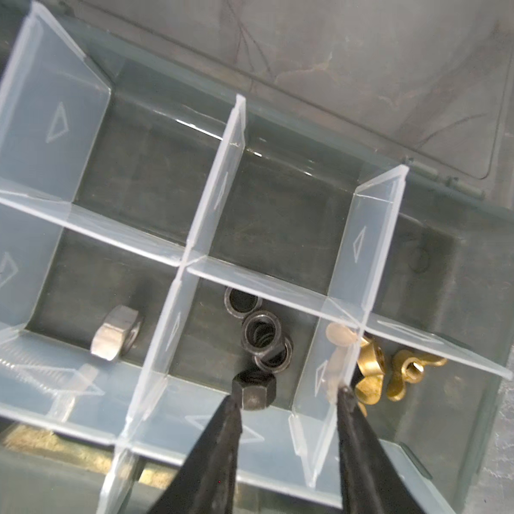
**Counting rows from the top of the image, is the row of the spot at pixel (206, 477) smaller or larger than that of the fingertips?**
The row number is larger for the spot at pixel (206, 477).

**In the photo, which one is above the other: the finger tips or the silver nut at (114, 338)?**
The silver nut at (114, 338) appears above the finger tips in the photo.

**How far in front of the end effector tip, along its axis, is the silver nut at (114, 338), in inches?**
Roughly 1.5 inches ahead of the tips.

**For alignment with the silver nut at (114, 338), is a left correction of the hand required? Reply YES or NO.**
YES.

